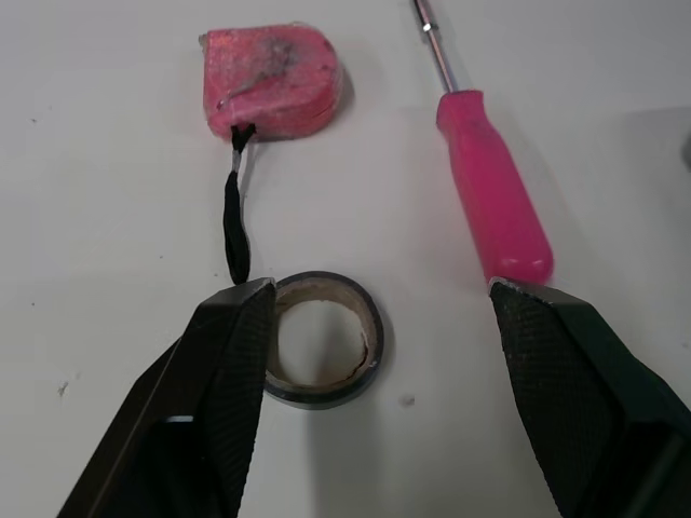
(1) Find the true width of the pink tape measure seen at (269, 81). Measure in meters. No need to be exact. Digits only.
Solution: 0.06
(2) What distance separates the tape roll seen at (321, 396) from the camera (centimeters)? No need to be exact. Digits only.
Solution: 11
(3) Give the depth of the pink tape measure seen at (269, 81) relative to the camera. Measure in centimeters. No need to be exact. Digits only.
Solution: 17
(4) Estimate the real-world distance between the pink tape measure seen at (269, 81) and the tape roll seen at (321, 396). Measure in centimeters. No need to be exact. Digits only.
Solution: 12
